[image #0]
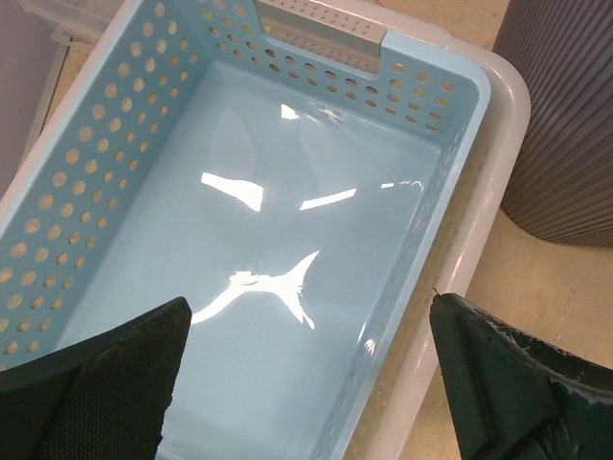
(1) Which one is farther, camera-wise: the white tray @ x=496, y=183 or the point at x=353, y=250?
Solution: the point at x=353, y=250
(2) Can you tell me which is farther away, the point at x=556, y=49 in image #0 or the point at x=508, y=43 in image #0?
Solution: the point at x=508, y=43 in image #0
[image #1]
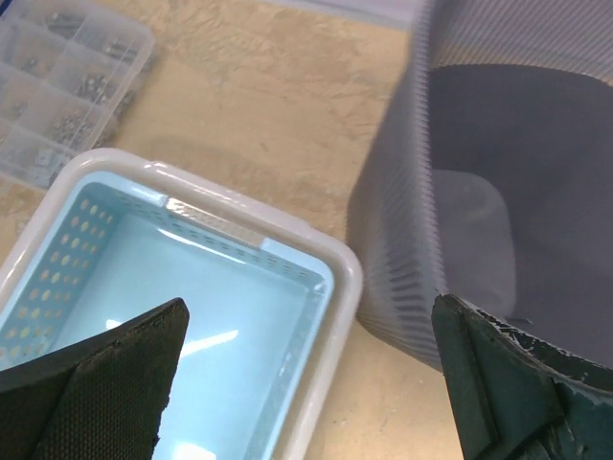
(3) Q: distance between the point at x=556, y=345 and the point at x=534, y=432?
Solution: around 13.7 in
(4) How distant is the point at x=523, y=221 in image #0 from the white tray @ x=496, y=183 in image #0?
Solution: around 4.0 in
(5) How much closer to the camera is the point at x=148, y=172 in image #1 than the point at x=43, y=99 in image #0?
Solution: 2.7 in
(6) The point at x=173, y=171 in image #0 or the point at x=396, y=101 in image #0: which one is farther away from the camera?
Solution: the point at x=173, y=171 in image #0
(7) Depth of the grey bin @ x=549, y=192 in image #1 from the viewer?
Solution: around 15.3 in
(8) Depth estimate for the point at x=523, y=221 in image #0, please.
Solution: around 11.6 in
